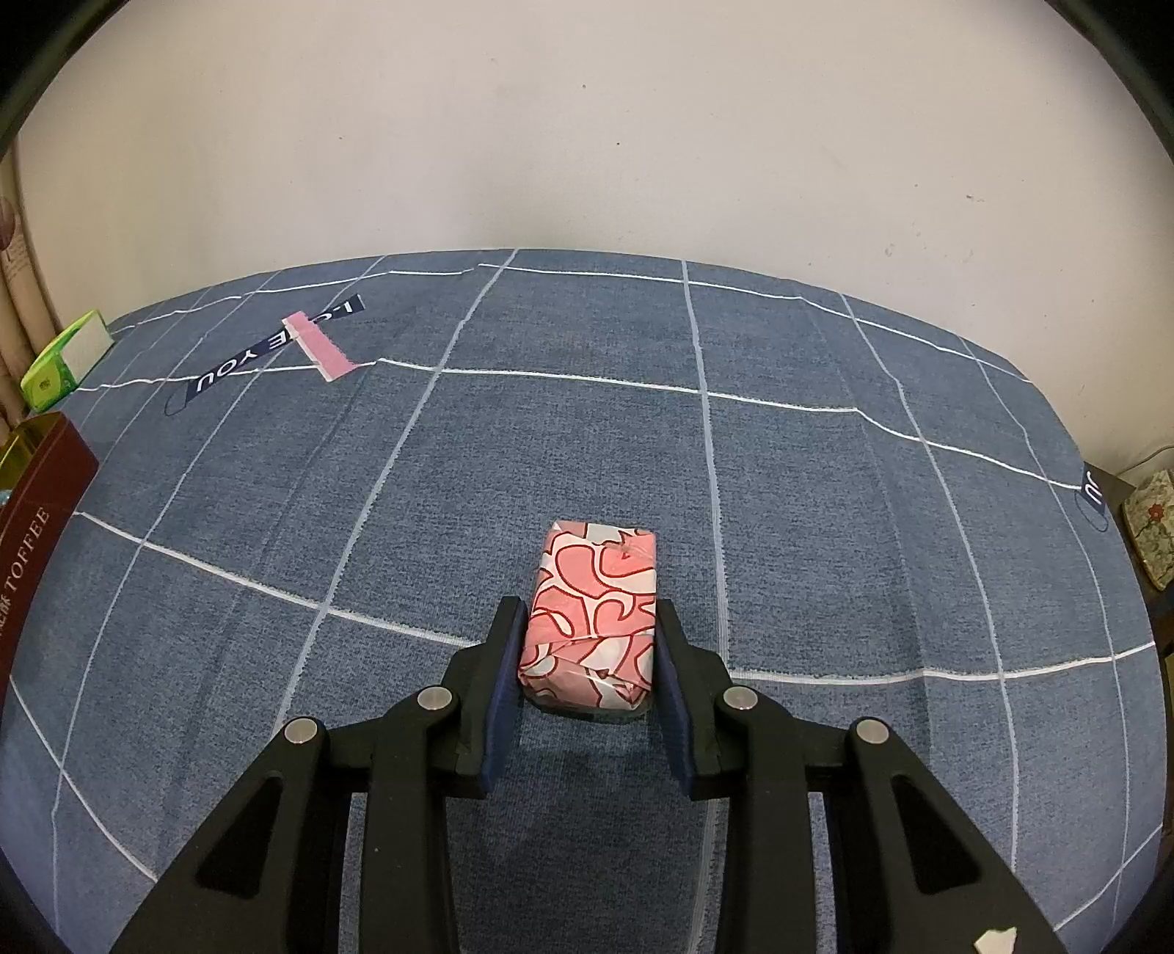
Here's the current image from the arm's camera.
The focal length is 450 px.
Edge to edge, the pink-and-red patterned packet spans 0.030 meters.
Of the blue cloth and the pink-and-red patterned packet, the lower depth value goes to the pink-and-red patterned packet.
distance from the blue cloth at (853, 488) to the pink-and-red patterned packet at (593, 614) is roughly 0.128 meters
